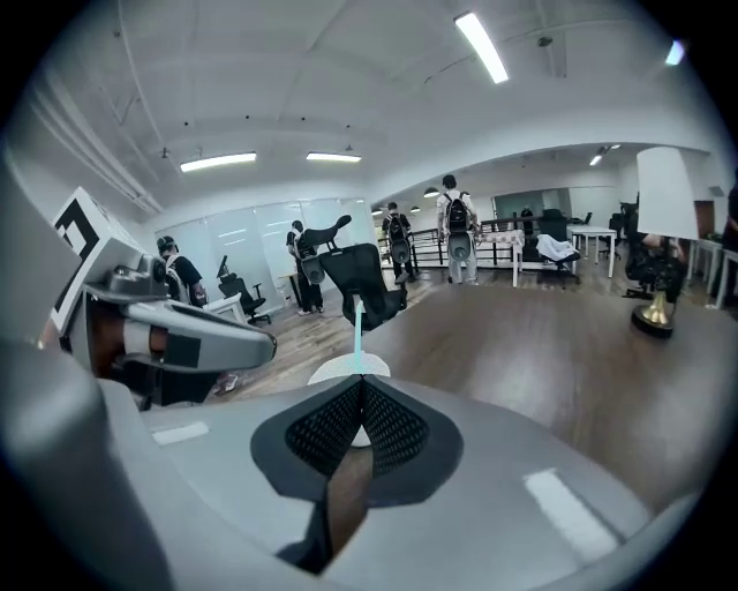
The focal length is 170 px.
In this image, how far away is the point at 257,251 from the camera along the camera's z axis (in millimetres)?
3208

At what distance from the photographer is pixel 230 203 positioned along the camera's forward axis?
276.5cm

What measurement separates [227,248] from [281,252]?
3.667 ft

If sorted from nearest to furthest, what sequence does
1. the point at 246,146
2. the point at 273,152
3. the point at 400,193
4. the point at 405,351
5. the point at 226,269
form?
1. the point at 405,351
2. the point at 226,269
3. the point at 246,146
4. the point at 273,152
5. the point at 400,193

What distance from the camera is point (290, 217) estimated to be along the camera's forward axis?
3.54m

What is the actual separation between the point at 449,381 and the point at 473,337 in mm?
133

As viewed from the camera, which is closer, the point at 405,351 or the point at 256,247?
the point at 405,351

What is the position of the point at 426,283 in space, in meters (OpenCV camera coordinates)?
(1.060, -0.149, 3.077)

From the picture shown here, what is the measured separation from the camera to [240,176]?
2.76 m

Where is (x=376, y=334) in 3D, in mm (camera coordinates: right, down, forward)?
(22, 108, 435)

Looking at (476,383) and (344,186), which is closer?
(476,383)

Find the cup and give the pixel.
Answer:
(349, 368)

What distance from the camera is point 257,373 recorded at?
1.43m

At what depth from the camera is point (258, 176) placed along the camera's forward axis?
9.806ft

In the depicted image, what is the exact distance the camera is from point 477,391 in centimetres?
20.4

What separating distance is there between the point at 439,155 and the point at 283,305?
4451 mm

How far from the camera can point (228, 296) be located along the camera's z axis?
8.387 ft

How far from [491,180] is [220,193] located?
242.84 inches
